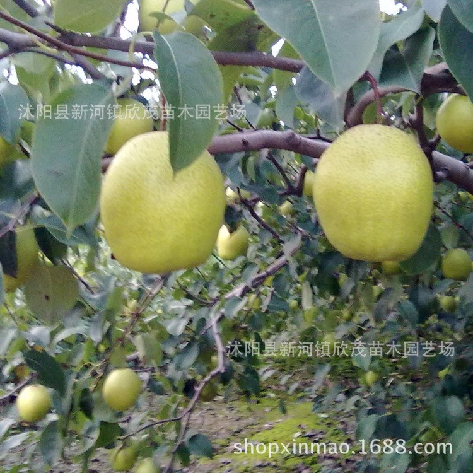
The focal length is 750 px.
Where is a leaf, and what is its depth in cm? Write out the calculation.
Position in the image: (72, 154)
Edges: (69, 232), (82, 84)
Size in the image = √((82 - 69)² + (232 - 84)²) = 149 px
Actual size ≈ 10.3 cm
Distance = focal length × actual size / size in the image = 750 × 10.3 / 149 = 51.8 cm
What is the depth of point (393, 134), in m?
0.58
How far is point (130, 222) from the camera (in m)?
0.54
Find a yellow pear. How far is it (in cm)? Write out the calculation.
Position in the image: (161, 207)
Edges: (139, 135), (180, 268)
Size in the image = √((180 - 139)² + (268 - 135)²) = 139 px
Actual size ≈ 10.1 cm
Distance = focal length × actual size / size in the image = 750 × 10.1 / 139 = 54.5 cm
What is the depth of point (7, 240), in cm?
64.5
